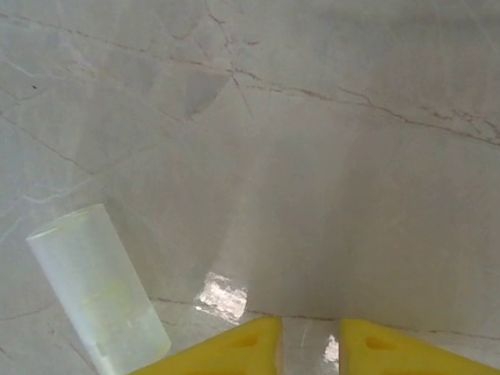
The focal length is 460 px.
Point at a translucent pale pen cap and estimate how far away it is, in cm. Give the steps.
Location: (102, 291)
Opposite edges: (65, 310), (138, 274)
Size in the image = √((138 - 65)² + (310 - 274)²) = 81 px
Real size ≈ 1.7 cm
Distance = focal length · real size / size in the image = 460 · 1.7 / 81 = 9.7 cm
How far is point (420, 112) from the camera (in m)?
0.081
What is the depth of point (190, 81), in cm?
8.7
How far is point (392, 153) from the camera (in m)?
0.085
